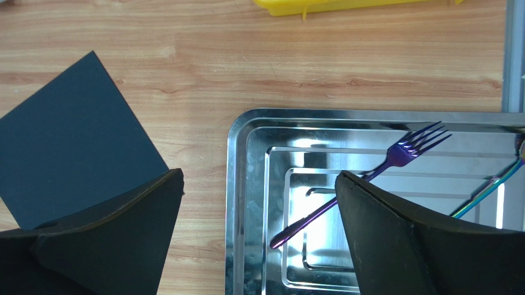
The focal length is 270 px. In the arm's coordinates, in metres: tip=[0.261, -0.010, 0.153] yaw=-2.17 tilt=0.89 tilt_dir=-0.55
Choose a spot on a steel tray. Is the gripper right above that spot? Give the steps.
Steel tray: at (292, 146)
Spot straight below the gripper: (269, 162)
Offset right in the image ≈ 0.025 m
Offset up in the image ≈ 0.018 m
Image right, in the arm's axes = (cos(yaw), sin(yaw)) = (cos(-2.17), sin(-2.17)) = (-0.564, -0.826)
Image up, in the arm's axes = (-sin(yaw), cos(yaw)) = (0.826, -0.564)
Move = offset right × image right + offset up × image up = 0.025 × (-0.564, -0.826) + 0.018 × (0.826, -0.564) = (0.001, -0.031) m
New position = tip + move = (0.261, -0.010) + (0.001, -0.031) = (0.262, -0.041) m
Length of the move = √(0.001² + (-0.031)²) = 0.031 m
Lined up (within 0.02 m)? 0.031 ≥ 0.02, so no
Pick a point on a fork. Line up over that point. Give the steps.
Fork: at (412, 146)
Spot straight below the gripper: (269, 162)
Offset right in the image ≈ 0.150 m
Offset up in the image ≈ 0.016 m
Image right, in the arm's axes = (cos(yaw), sin(yaw)) = (cos(-2.17), sin(-2.17)) = (-0.564, -0.826)
Image up, in the arm's axes = (-sin(yaw), cos(yaw)) = (0.826, -0.564)
Move = offset right × image right + offset up × image up = 0.150 × (-0.564, -0.826) + 0.016 × (0.826, -0.564) = (-0.071, -0.133) m
New position = tip + move = (0.261, -0.010) + (-0.071, -0.133) = (0.190, -0.143) m
Length of the move = √((-0.071)² + (-0.133)²) = 0.151 m
Already lined up (within 0.02 m)? 0.151 ≥ 0.02, so no
